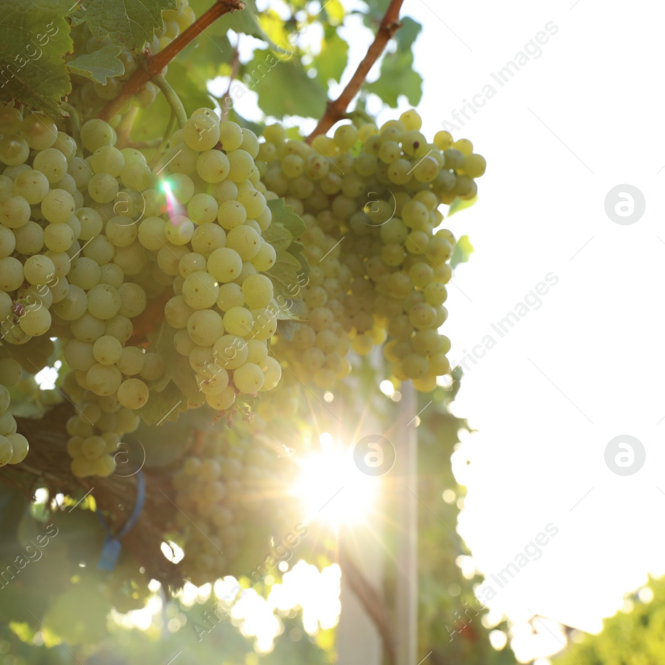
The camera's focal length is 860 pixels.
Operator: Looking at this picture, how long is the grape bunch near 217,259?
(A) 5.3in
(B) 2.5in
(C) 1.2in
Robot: A
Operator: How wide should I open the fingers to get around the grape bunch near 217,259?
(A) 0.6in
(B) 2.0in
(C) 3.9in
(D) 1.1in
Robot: B
